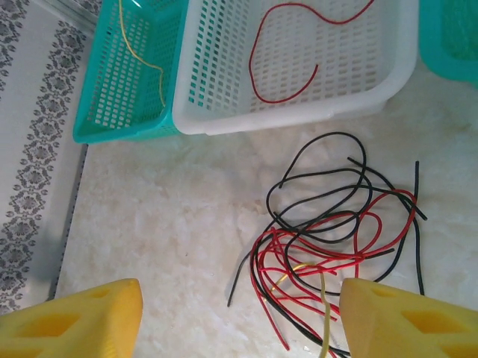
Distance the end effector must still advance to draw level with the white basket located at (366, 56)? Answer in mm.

300 millimetres.

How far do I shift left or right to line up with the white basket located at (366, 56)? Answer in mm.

Right 148 millimetres.

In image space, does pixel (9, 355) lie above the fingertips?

No.

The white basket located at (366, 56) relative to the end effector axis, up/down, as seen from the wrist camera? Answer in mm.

Up 57 millimetres.

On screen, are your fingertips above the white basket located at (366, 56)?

No.

